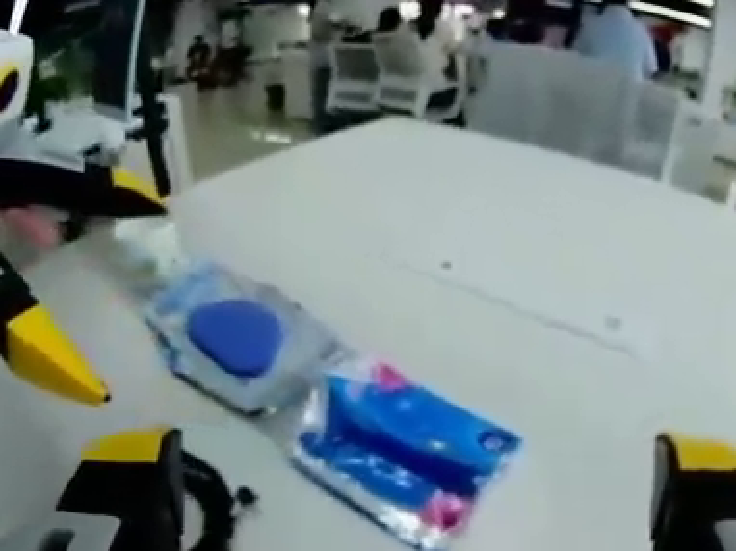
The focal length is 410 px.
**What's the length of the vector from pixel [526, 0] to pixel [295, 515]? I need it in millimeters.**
3490 millimeters.

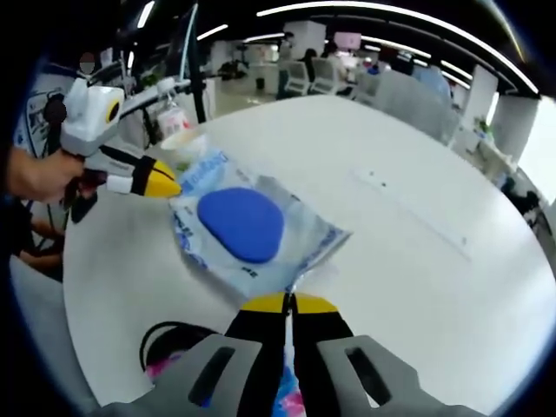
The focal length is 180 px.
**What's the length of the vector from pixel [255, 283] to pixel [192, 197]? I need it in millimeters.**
136 millimeters.

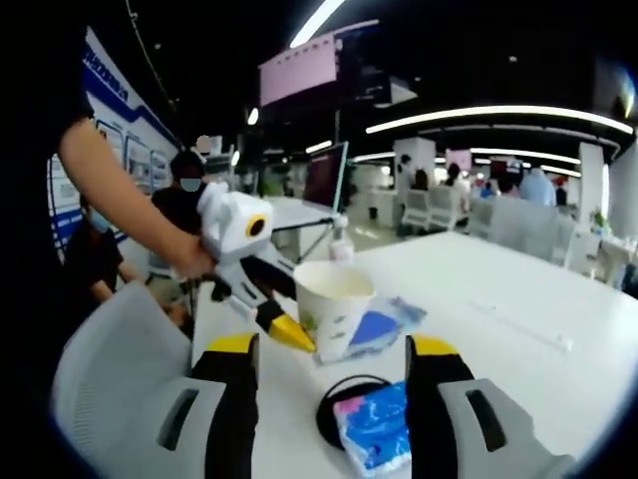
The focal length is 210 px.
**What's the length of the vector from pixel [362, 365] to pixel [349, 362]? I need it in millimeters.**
21 millimeters.

